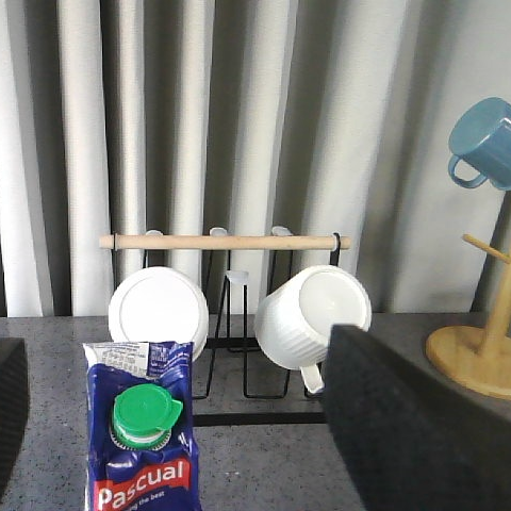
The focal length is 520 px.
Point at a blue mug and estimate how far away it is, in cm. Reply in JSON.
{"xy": [491, 135], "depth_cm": 49.6}
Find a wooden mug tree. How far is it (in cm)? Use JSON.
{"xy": [481, 359], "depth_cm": 61.4}
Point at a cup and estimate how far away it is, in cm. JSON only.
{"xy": [297, 316], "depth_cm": 44.4}
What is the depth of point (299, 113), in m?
0.633
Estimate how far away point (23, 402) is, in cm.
10.3
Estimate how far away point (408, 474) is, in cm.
8.0
